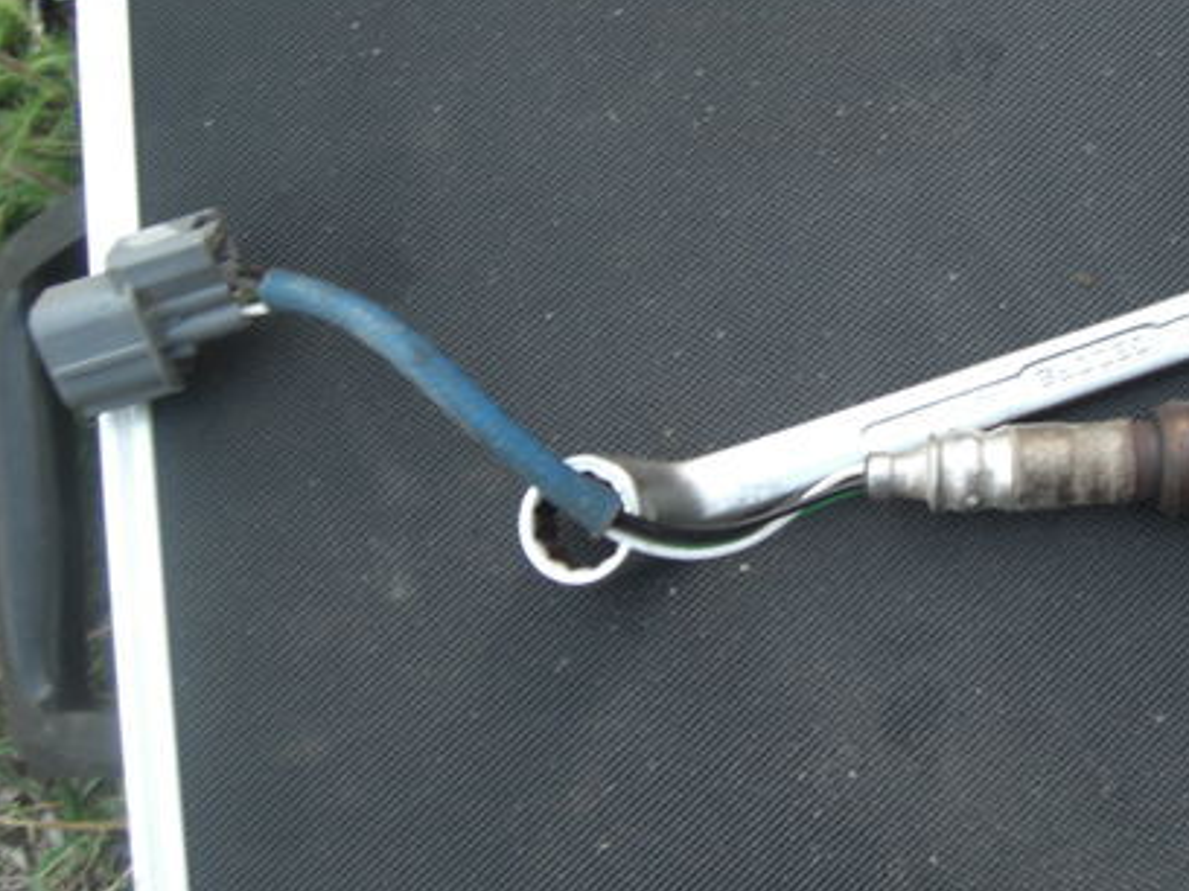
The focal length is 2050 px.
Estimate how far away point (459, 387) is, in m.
0.369
